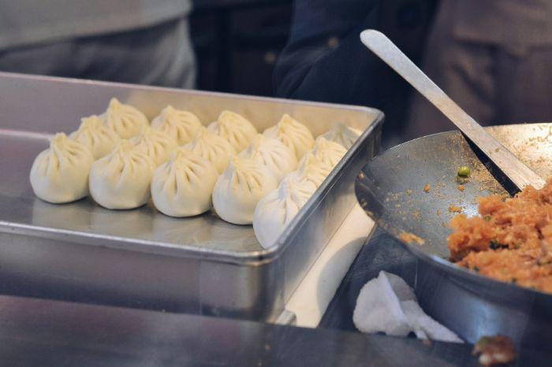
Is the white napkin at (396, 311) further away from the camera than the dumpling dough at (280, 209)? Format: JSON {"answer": false}
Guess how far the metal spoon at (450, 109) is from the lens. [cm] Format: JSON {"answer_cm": 88.8}
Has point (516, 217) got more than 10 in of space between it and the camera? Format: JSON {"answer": true}
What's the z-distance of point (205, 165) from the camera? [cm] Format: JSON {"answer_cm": 95.6}
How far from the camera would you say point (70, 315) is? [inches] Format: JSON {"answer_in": 27.8}
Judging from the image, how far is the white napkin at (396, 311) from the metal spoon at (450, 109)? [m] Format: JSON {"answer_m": 0.227}
